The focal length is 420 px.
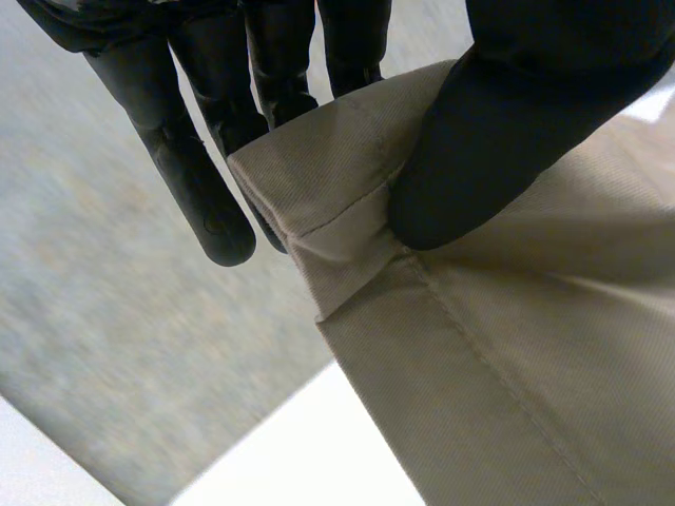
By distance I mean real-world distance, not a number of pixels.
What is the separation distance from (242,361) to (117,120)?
0.41 metres

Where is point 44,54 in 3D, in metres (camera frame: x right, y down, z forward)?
(-0.401, -0.276, 0.560)

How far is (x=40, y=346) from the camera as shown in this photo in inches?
23.48

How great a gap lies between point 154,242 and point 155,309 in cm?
10.3

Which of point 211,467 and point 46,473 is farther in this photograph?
point 211,467

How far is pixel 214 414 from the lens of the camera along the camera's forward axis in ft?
2.22

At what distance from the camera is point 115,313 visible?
0.62m

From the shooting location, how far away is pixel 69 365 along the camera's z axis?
60.9 cm

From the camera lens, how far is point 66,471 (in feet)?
1.93

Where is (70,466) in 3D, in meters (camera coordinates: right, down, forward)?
(-0.392, 0.307, 0.599)

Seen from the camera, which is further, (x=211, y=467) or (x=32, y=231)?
(x=211, y=467)

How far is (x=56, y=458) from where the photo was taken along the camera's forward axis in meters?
0.59

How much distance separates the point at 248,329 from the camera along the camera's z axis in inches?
26.65

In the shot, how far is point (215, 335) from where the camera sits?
2.177 feet

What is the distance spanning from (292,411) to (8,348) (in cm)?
42.1

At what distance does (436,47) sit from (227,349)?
0.62m

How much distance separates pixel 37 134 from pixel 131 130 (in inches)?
4.73

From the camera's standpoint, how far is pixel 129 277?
0.62 metres

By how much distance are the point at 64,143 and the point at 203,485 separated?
552mm

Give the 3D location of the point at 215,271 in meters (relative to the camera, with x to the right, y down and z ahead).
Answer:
(-0.194, 0.024, 0.653)
